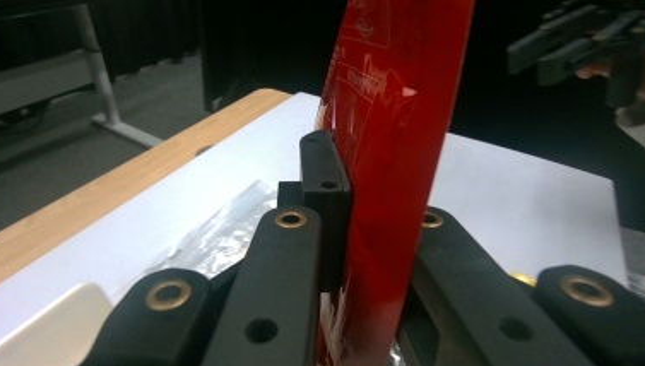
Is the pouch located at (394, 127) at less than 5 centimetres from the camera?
no
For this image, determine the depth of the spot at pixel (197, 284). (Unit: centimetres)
approximately 6.1 centimetres
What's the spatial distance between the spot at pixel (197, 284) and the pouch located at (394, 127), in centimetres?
approximately 4.3 centimetres
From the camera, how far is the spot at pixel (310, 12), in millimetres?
approximately 1171 millimetres
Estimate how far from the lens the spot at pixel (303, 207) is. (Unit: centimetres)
approximately 8.2 centimetres
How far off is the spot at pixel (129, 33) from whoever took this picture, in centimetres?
approximately 223.6 centimetres
